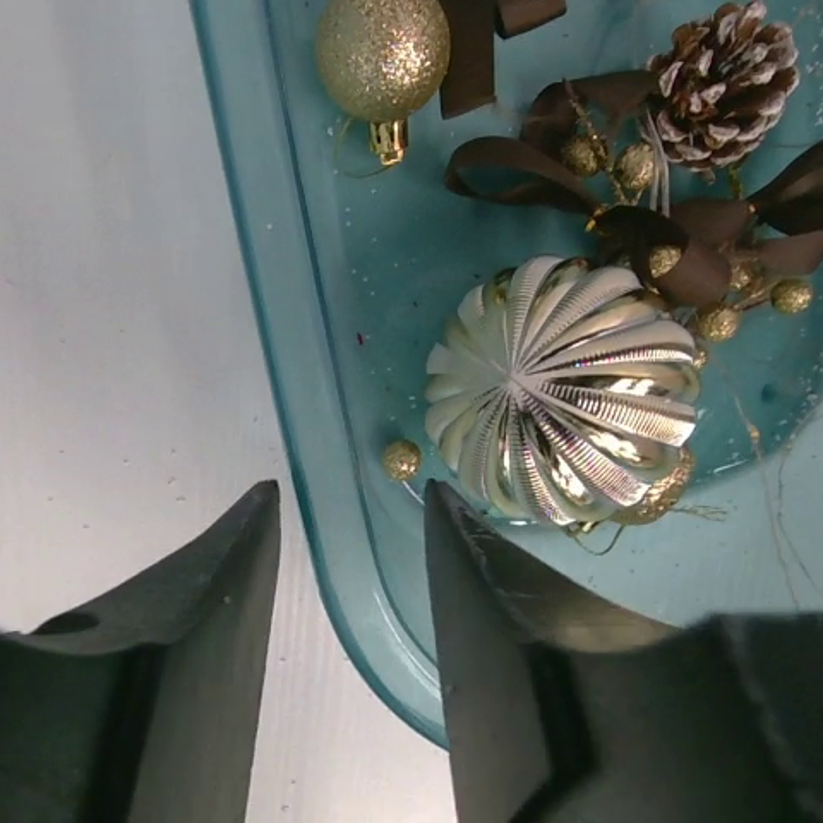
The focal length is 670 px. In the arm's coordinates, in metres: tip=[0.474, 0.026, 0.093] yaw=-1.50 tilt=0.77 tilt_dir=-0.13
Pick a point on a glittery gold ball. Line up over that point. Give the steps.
Glittery gold ball: at (381, 50)
Spot straight below the gripper: (310, 441)
Offset right in the picture ≈ 0.015 m
Offset up in the picture ≈ 0.108 m
Picture right, in the arm's axes = (cos(yaw), sin(yaw)) = (cos(-1.50), sin(-1.50)) = (0.071, -0.997)
Picture up, in the arm's axes = (-sin(yaw), cos(yaw)) = (0.997, 0.071)
Move = offset right × picture right + offset up × picture up = 0.015 × (0.071, -0.997) + 0.108 × (0.997, 0.071) = (0.109, -0.007) m
Goal = tip + move = (0.474, 0.026) + (0.109, -0.007) = (0.583, 0.019) m
Length of the move = √(0.109² + (-0.007)²) = 0.109 m
Already lined up (within 0.02 m)? 0.109 ≥ 0.02, so no
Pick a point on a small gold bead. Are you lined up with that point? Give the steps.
Small gold bead: at (792, 295)
Spot straight below the gripper: (310, 441)
Offset right in the picture ≈ 0.165 m
Offset up in the picture ≈ 0.047 m
Picture right, in the arm's axes = (cos(yaw), sin(yaw)) = (cos(-1.50), sin(-1.50)) = (0.071, -0.997)
Picture up, in the arm's axes = (-sin(yaw), cos(yaw)) = (0.997, 0.071)
Move = offset right × picture right + offset up × picture up = 0.165 × (0.071, -0.997) + 0.047 × (0.997, 0.071) = (0.059, -0.161) m
Goal = tip + move = (0.474, 0.026) + (0.059, -0.161) = (0.533, -0.135) m
Length of the move = √(0.059² + (-0.161)²) = 0.171 m
Lined up (within 0.02 m)? 0.171 ≥ 0.02, so no
